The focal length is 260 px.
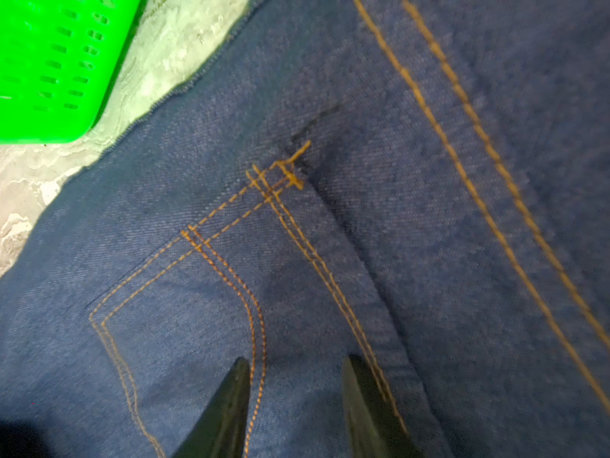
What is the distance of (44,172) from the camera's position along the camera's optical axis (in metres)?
0.180

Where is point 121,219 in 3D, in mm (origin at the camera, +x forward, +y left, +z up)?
(106, 79, 4)

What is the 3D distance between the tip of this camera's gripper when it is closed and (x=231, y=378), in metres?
0.025

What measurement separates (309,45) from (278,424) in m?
0.127

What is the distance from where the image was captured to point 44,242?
126 mm

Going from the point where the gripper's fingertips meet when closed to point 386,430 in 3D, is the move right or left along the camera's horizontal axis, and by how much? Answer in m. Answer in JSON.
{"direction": "right", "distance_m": 0.024}

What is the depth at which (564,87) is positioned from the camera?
0.062m

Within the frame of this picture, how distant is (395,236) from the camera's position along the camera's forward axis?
0.078 m

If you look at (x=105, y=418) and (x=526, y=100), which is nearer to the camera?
(x=526, y=100)

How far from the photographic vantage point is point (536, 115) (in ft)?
0.211

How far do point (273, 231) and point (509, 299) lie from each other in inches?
2.76

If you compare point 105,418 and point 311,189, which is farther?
point 105,418

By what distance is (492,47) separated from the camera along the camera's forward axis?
0.210ft

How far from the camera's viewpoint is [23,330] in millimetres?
138

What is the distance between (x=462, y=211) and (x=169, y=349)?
0.131 m

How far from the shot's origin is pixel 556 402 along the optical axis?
0.222ft

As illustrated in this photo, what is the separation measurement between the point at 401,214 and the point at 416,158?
0.59 inches

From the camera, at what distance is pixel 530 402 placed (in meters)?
0.070

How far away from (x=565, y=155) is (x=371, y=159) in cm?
4.5

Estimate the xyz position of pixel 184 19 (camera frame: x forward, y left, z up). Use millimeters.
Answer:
(117, 57, 92)

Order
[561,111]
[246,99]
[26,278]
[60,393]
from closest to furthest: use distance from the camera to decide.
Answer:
[561,111] < [246,99] < [26,278] < [60,393]

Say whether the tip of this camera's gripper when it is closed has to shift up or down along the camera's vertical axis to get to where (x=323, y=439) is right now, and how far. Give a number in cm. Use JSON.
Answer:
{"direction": "down", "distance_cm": 2.6}

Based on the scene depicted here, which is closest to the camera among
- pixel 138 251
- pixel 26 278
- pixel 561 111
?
pixel 561 111

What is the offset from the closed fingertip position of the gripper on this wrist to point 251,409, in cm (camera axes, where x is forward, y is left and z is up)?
(1.1, 1.7, -2.1)

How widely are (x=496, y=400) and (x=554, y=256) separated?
4.0cm

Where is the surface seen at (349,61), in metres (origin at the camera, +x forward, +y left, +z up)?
(0.069, -0.012, 0.043)
